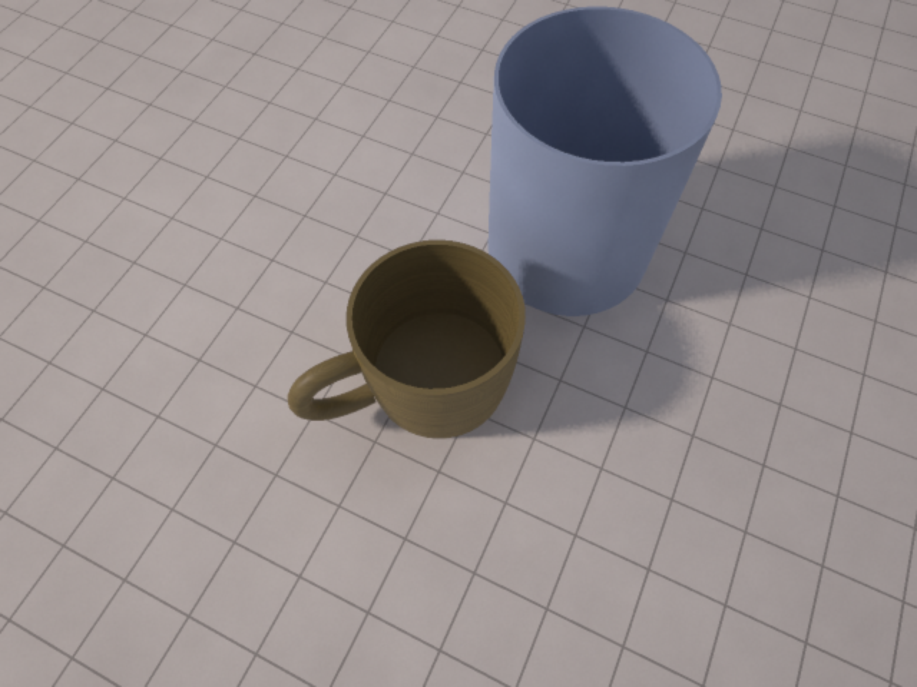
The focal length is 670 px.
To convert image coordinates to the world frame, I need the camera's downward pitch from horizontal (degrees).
62
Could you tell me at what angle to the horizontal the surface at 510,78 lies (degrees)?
90
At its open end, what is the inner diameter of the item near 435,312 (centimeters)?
7
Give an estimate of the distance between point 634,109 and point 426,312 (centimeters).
14
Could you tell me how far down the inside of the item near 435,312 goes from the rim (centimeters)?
5
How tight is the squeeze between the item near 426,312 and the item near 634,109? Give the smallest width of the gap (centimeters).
2
